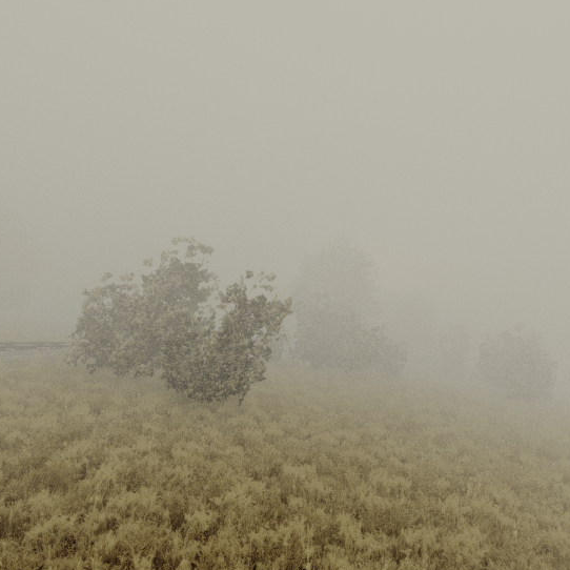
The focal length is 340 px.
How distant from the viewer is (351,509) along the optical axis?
696 cm

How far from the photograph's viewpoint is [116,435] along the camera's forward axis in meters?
8.94

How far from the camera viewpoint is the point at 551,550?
5671 millimetres

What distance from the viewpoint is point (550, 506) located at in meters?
7.99

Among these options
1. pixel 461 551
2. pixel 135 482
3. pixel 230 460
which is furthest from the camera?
pixel 230 460

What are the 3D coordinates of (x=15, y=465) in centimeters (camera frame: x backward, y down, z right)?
(-685, 348, -516)

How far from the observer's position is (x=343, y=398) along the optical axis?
1791cm

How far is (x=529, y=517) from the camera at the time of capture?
23.7 feet

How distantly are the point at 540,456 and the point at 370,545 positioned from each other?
10.2 m

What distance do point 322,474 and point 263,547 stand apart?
12.3 feet

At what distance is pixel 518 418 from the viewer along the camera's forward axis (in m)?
19.4

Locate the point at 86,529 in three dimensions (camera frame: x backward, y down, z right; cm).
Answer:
(-531, 369, -296)

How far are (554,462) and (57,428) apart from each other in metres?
15.5

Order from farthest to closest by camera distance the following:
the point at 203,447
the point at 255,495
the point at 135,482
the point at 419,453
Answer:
the point at 419,453, the point at 203,447, the point at 135,482, the point at 255,495

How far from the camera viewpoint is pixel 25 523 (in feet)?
17.5

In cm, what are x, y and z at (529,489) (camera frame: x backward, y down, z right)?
(-843, 532, 636)

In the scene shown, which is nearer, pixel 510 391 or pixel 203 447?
pixel 203 447

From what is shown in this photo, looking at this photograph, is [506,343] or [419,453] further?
[506,343]

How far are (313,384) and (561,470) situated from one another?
48.8ft

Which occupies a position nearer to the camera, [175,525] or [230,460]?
[175,525]

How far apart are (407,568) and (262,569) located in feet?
7.28

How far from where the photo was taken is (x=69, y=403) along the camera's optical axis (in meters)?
12.6
